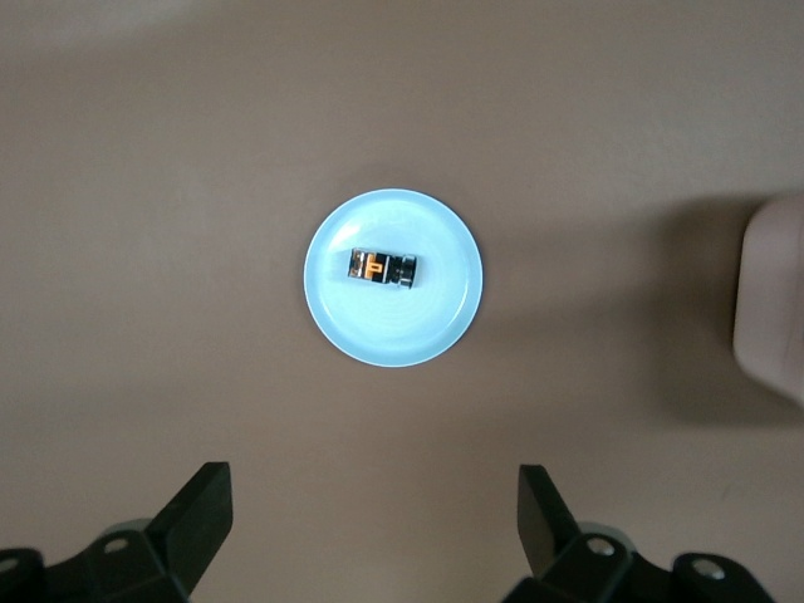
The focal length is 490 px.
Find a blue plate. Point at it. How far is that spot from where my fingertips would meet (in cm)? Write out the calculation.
Where the fingertips would meet: at (375, 491), depth ≈ 16.4 cm
Blue plate: at (386, 325), depth ≈ 52.4 cm
Forward = object depth − fingertip depth = 52.4 − 16.4 = 36.0 cm
Right of the fingertips ≈ -1.1 cm
Down from the fingertips ≈ -4.2 cm
Total distance = √(forward² + right² + down²) = √(36.0² + (-1.1)² + (-4.2)²) = 36.3 cm
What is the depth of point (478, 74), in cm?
49.0
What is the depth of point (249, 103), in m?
0.494
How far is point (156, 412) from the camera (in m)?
0.545
